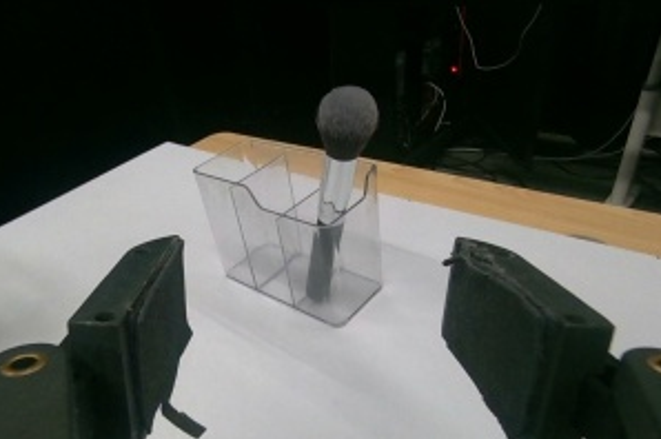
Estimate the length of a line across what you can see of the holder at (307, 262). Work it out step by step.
Actual span ~ 13.2 cm
Edges: (210, 217), (380, 248)
Apparent span = sqrt((380 - 210)**2 + (248 - 217)**2) = 173 px
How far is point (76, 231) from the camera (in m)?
0.529
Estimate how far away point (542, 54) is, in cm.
135.4
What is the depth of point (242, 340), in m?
0.351
